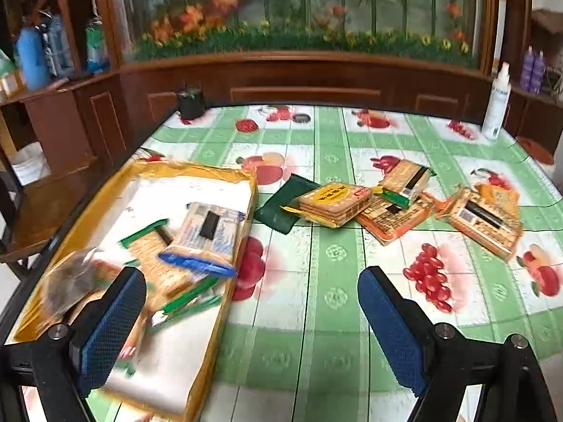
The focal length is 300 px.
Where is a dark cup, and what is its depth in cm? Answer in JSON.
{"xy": [189, 101], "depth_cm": 58.4}
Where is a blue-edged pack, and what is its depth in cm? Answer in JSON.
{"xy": [211, 233], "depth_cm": 27.3}
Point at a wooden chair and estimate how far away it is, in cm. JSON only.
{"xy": [2, 200], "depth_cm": 72.7}
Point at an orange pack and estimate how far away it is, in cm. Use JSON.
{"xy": [482, 219], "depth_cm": 28.2}
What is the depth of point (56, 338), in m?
0.06
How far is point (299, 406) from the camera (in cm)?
18.0
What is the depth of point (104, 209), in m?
0.34
